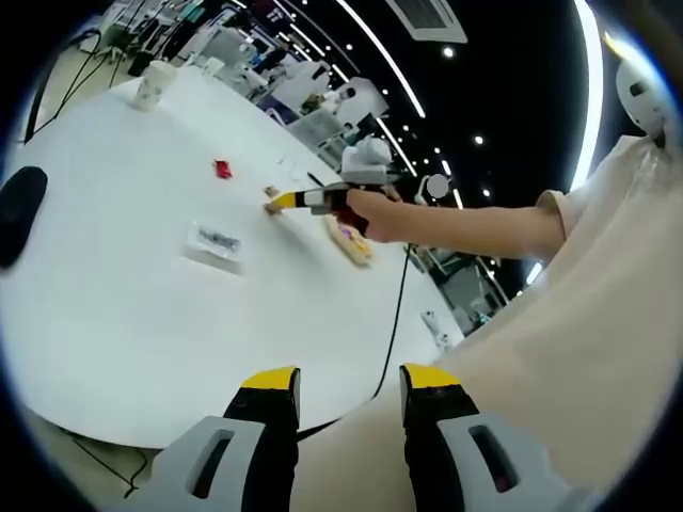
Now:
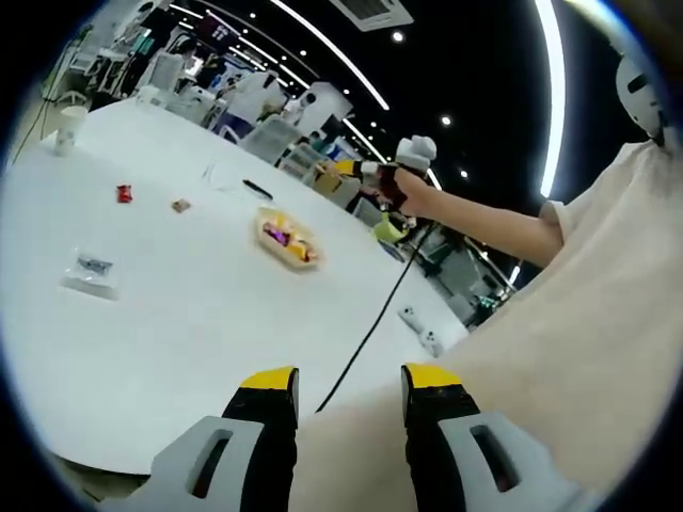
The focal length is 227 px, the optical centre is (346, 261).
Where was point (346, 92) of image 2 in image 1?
[384, 92]
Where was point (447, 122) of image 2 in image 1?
[479, 141]
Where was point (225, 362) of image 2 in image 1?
[330, 335]
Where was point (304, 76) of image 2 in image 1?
[346, 69]
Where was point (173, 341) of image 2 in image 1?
[294, 316]
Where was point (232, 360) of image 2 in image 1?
[333, 333]
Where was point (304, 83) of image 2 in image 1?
[344, 76]
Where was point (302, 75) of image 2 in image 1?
[344, 68]
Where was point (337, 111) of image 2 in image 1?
[374, 110]
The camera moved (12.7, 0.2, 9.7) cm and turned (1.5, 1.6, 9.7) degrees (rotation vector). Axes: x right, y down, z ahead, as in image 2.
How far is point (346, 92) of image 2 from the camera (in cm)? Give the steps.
Same point in image 1: (384, 92)
Lens distortion: too large to triangulate
Depth ≈ 461.4 cm
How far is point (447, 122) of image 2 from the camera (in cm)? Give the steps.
Same point in image 1: (479, 141)
Lens distortion: too large to triangulate
Depth ≈ 319.3 cm
